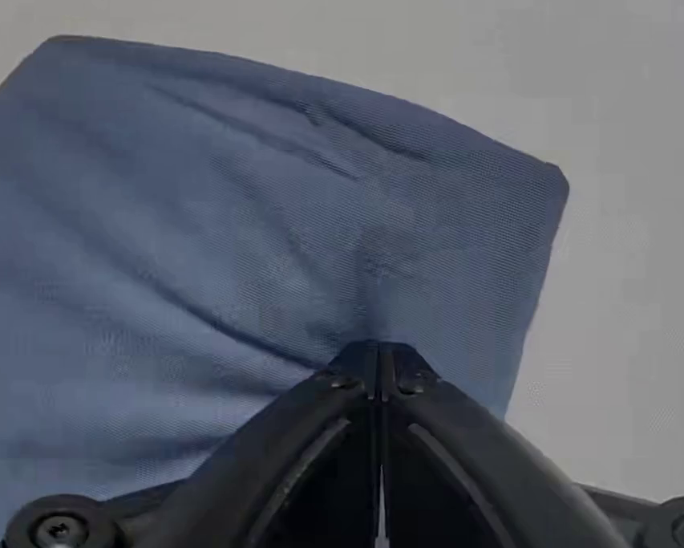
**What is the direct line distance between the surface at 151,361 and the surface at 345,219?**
About 7.6 centimetres

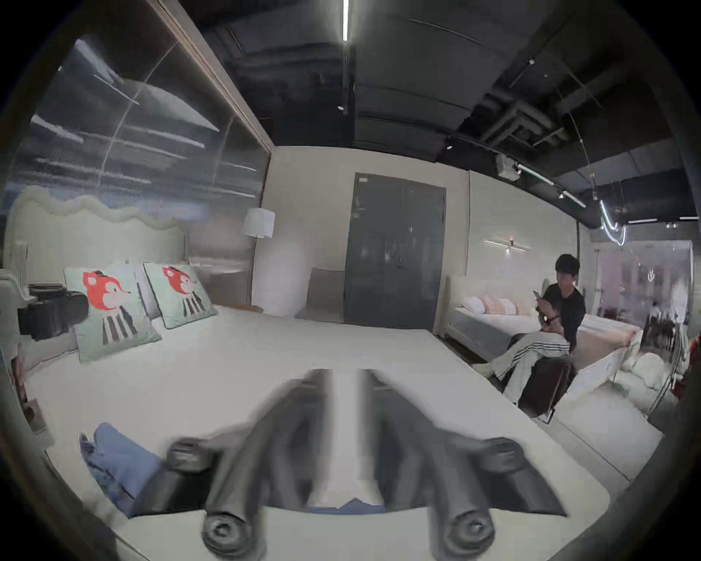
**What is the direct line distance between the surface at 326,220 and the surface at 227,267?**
About 149.8 centimetres

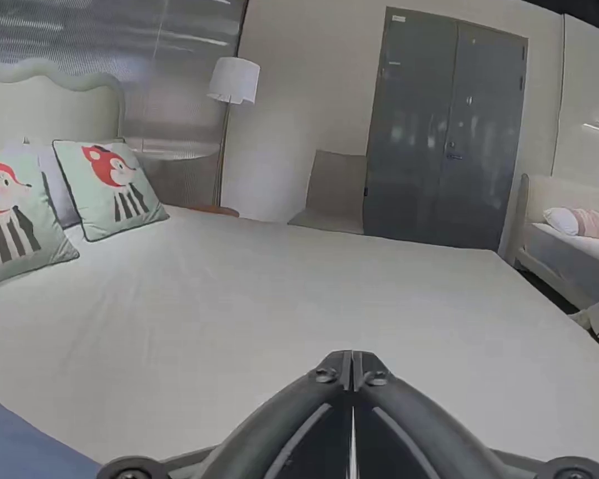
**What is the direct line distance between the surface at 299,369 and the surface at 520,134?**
About 306.8 centimetres

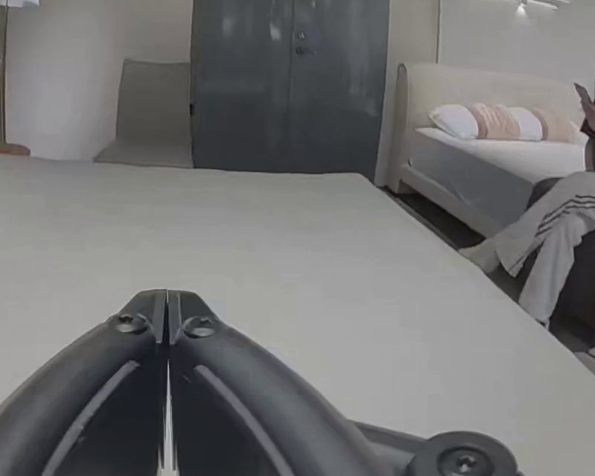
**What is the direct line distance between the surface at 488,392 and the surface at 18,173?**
About 126.6 centimetres

